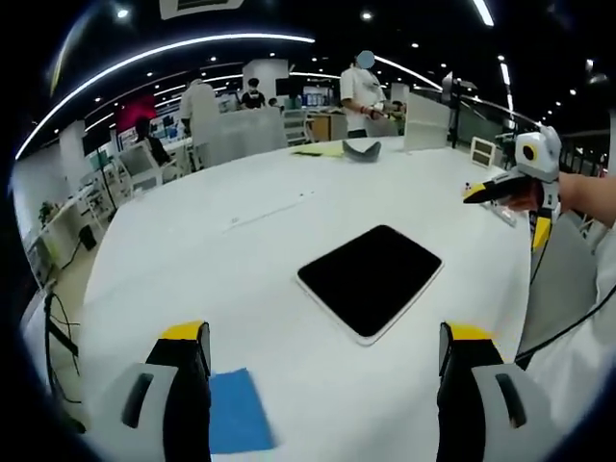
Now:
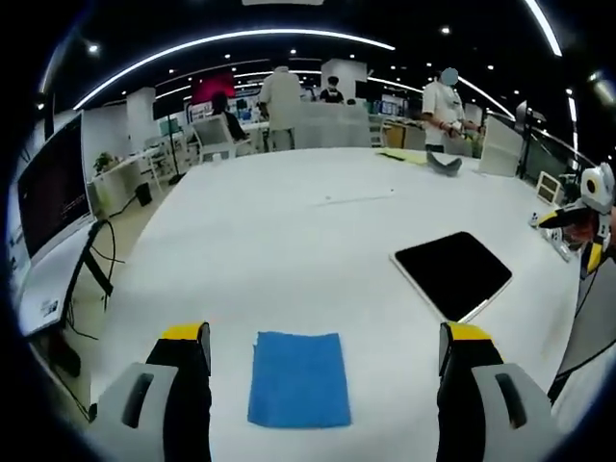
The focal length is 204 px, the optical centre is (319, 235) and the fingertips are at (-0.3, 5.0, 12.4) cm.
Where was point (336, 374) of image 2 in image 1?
[251, 406]
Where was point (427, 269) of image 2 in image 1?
[335, 280]
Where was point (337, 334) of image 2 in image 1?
[245, 368]
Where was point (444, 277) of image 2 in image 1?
[354, 286]
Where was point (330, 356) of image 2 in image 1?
[243, 390]
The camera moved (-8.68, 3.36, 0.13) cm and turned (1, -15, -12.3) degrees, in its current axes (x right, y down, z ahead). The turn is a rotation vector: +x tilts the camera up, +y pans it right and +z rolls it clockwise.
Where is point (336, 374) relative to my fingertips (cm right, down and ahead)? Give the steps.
Match in image 1: (251, 406)
Lens distortion: too large to triangulate
Estimated depth ~ 16.7 cm
Right of the camera ~ 1.7 cm
Down from the camera ~ 13.8 cm
From the fingertips = (right, down, depth) - fingertips = (1.7, 13.8, 16.7) - (-0.3, 5.0, 12.4) = (2.0, 8.8, 4.3) cm
Between the fingers? no
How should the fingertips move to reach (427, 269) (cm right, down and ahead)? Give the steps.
Match in image 1: (335, 280)
Lens distortion: too large to triangulate
Estimated depth ~ 28.8 cm
Right of the camera ~ 17.3 cm
Down from the camera ~ 5.3 cm
From the fingertips = (right, down, depth) - fingertips = (17.3, 5.3, 28.8) - (-0.3, 5.0, 12.4) = (17.6, 0.3, 16.4) cm
Between the fingers? no
